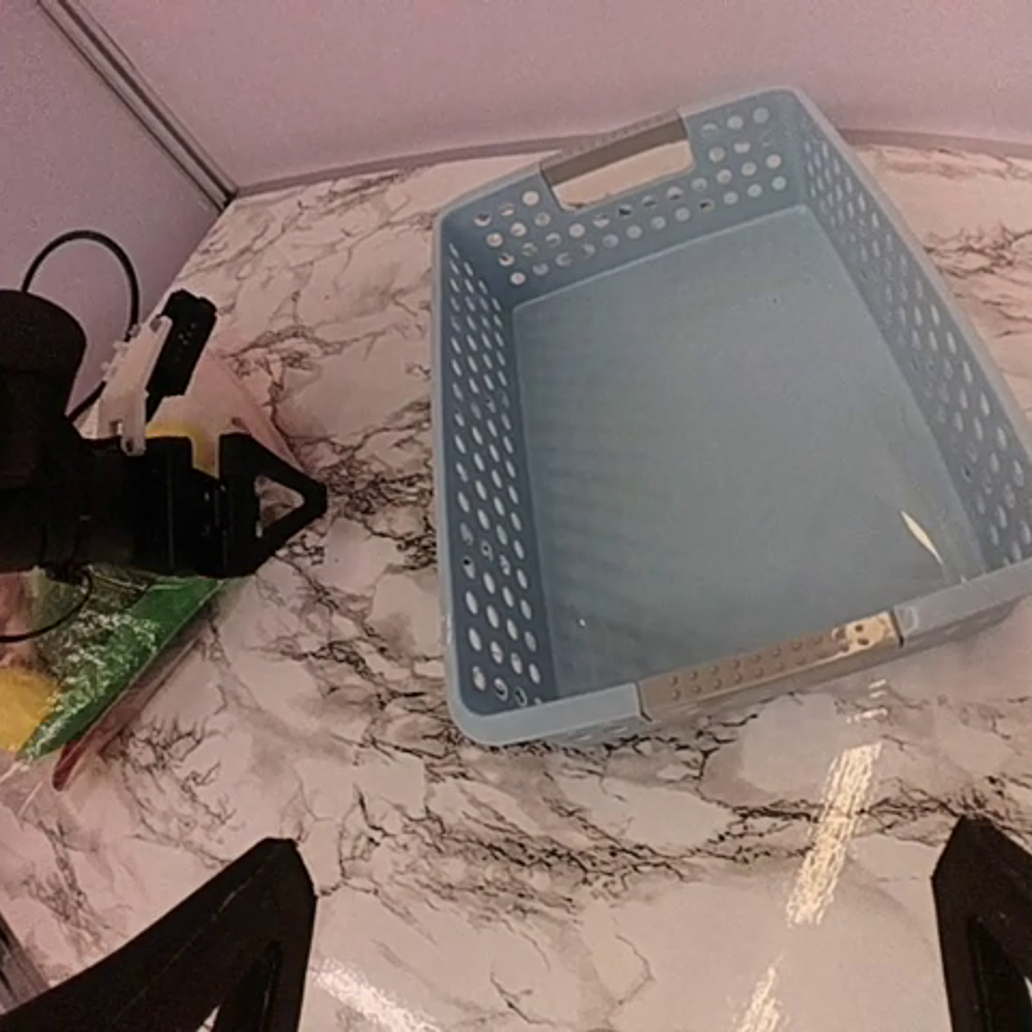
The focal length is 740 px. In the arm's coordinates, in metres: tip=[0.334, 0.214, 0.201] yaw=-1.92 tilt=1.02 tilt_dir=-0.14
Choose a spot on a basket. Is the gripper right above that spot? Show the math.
Basket: pixel (482, 431)
Going straight down, the gripper lands at: (780, 885)
Offset right in the picture ≈ -0.111 m
Offset up in the picture ≈ 0.196 m
Picture right, in the arm's axes = (cos(yaw), sin(yaw)) = (cos(-1.92), sin(-1.92)) = (-0.342, -0.940)
Picture up, in the arm's axes = (-sin(yaw), cos(yaw)) = (0.940, -0.342)
Move = offset right * picture right + offset up * picture up = -0.111 * (-0.342, -0.940) + 0.196 * (0.940, -0.342) = (0.222, 0.037) m
Goal = tip + move = (0.334, 0.214) + (0.222, 0.037) = (0.556, 0.251) m
Length of the move = sqrt(0.222^2 + 0.037^2) = 0.225 m
Lined up (within 0.02 m)? 0.225 >= 0.02, so no
